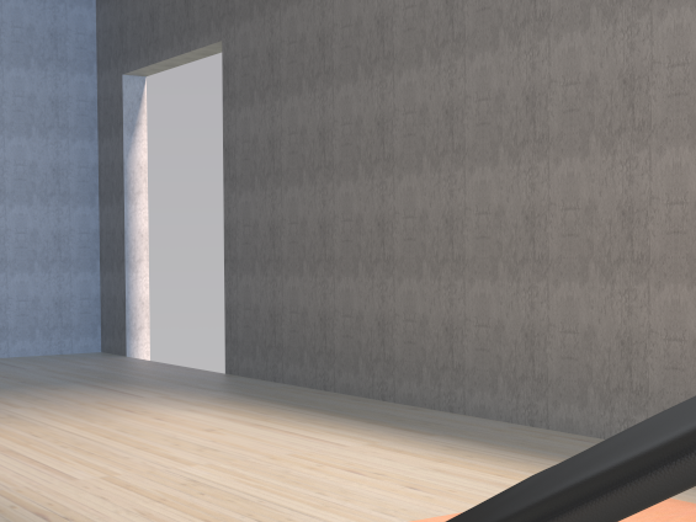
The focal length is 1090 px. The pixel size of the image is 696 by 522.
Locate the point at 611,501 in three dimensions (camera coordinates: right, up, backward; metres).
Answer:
(0.20, -0.18, -0.85)

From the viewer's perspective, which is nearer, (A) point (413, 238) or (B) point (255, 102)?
(A) point (413, 238)

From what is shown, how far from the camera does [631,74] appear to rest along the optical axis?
14.1ft

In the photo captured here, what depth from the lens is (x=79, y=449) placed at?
4.07m

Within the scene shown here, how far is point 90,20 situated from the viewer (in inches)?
324

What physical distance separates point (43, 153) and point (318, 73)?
2946 mm

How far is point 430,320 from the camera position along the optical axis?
205 inches

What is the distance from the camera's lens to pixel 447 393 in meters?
5.11

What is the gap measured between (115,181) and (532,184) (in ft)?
13.6

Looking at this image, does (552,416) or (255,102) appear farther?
(255,102)

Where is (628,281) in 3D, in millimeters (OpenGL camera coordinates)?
(1069, -81, -4294)

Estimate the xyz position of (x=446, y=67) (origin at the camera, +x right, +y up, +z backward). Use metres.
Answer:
(0.45, 0.89, -5.11)

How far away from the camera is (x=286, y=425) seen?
15.4 feet

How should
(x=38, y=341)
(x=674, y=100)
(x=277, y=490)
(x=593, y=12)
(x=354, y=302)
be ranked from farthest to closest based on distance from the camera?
(x=38, y=341) > (x=354, y=302) > (x=593, y=12) > (x=674, y=100) > (x=277, y=490)

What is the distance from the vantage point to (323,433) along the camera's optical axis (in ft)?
14.7

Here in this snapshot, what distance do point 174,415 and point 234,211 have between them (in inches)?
77.0

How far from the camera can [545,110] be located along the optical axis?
182 inches

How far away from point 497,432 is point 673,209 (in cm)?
113

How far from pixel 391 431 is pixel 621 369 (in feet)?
3.11

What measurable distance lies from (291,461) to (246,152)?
299cm

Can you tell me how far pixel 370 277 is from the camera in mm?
5572

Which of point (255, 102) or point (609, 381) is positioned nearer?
point (609, 381)

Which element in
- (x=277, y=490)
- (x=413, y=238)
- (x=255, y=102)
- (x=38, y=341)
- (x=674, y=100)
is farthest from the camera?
(x=38, y=341)
